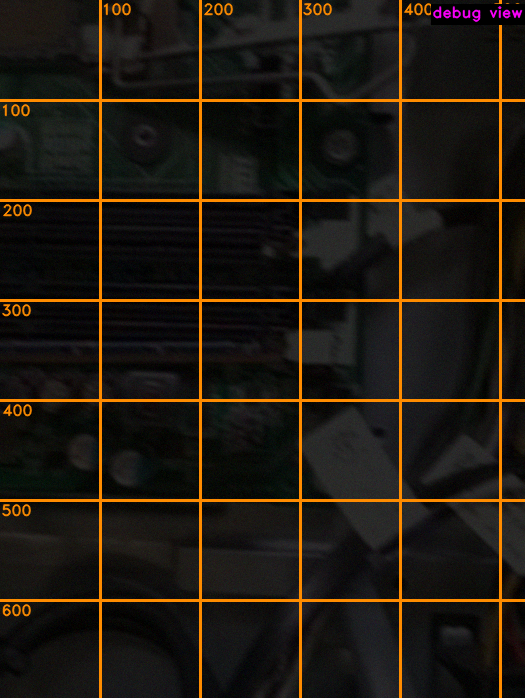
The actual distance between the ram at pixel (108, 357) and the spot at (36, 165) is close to 4.7 cm.
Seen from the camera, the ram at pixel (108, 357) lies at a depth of 18.6 cm.
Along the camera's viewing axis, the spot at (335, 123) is 19.0 cm out.
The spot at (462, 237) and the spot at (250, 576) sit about 9.1 cm from each other.
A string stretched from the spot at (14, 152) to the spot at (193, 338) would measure 5.9 cm.
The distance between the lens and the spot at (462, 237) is 19.9 cm.
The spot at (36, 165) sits 19.2 cm from the camera.
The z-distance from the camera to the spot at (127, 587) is 20.6 cm.
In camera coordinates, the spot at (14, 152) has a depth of 19.0 cm.
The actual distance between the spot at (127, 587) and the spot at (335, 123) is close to 11.8 cm.
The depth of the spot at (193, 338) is 18.7 cm.
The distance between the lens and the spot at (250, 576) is 19.9 cm.
